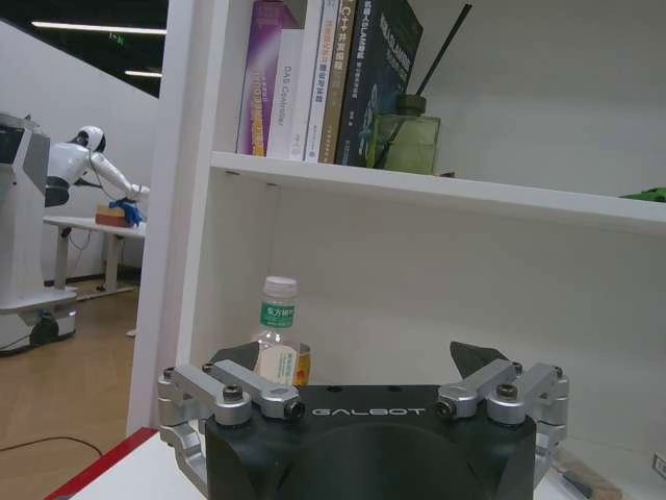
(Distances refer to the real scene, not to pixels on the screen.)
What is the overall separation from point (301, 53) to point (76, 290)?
4008mm

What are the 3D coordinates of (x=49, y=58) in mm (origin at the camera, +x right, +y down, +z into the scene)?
(-2514, -1732, 3590)

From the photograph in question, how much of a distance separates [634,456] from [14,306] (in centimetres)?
277.5

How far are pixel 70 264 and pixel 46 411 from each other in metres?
2.521

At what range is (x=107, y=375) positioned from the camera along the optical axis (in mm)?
2233

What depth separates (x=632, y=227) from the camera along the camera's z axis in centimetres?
49.8

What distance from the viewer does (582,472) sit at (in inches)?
19.96

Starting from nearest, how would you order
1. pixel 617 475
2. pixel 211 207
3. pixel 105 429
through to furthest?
pixel 211 207
pixel 617 475
pixel 105 429

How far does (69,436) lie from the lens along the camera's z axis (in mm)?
1655

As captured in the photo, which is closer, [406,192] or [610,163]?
[406,192]

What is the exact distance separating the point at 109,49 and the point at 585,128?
759.0cm

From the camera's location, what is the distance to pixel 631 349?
608 millimetres

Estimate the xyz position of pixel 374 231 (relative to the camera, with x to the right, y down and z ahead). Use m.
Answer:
(0.067, -0.038, 0.681)

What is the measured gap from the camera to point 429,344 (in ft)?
2.209

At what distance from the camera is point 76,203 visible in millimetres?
3862

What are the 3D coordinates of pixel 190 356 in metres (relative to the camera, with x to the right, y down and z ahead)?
(-0.177, 0.127, 0.506)

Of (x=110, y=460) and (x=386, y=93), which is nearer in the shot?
(x=386, y=93)

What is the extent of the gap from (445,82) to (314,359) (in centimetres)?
50.9

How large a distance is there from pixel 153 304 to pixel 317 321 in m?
0.329

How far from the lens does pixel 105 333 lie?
2836 millimetres

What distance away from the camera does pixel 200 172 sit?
0.485 metres

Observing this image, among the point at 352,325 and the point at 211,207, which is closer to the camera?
the point at 211,207

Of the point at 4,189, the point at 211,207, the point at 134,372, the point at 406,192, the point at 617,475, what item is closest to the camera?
the point at 406,192
